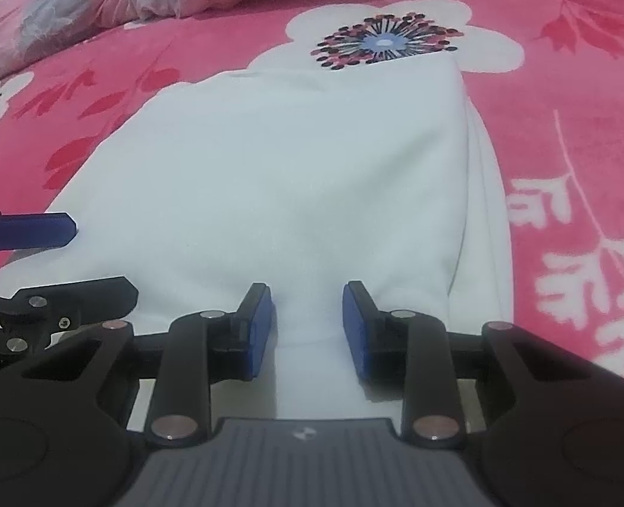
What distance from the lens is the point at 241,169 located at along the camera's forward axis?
0.20m

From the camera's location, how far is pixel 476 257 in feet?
0.50

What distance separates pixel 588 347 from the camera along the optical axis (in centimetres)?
14.2

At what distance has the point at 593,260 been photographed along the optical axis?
0.17 metres

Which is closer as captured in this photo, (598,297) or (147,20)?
(598,297)

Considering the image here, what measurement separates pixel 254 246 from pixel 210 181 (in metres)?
0.05

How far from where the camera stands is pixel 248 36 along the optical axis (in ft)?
1.47

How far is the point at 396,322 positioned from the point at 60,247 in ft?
0.64

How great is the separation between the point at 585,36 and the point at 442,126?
27.1cm

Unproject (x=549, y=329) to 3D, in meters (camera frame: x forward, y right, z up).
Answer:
(0.152, 0.091, -0.032)

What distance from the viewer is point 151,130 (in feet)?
0.86

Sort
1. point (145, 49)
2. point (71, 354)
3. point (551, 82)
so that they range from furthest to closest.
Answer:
point (145, 49) → point (551, 82) → point (71, 354)

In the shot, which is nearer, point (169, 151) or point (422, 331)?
point (422, 331)

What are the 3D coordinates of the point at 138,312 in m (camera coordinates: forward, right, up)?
(0.158, -0.065, -0.023)

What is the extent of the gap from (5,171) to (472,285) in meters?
0.43

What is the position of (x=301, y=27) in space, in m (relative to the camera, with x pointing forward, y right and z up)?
(0.434, -0.010, 0.241)

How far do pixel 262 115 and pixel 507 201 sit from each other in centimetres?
14.2

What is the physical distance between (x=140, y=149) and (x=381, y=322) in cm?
19.9

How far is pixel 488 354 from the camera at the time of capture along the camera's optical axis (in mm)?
81

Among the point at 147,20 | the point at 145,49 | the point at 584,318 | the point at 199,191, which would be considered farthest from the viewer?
the point at 147,20

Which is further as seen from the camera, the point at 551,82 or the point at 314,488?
the point at 551,82

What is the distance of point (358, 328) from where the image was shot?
108mm

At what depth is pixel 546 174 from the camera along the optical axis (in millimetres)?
209
